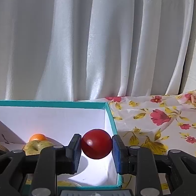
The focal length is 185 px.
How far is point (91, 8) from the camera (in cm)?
50.4
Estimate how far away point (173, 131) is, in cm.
45.7
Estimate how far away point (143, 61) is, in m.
0.598
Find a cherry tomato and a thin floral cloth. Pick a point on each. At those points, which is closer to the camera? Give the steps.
Cherry tomato: pixel (96, 144), depth ≈ 13.2 cm
Thin floral cloth: pixel (192, 126), depth ≈ 47.4 cm
Depths: 13.2 < 47.4
Answer: cherry tomato
